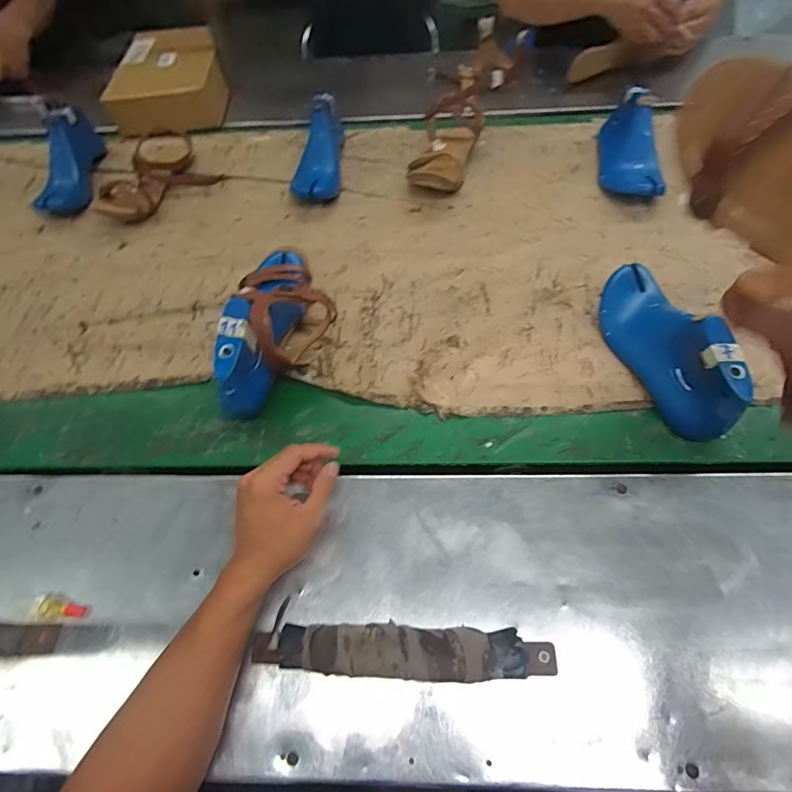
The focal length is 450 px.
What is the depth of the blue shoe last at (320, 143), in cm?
78.6
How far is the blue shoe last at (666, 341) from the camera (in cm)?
54.0
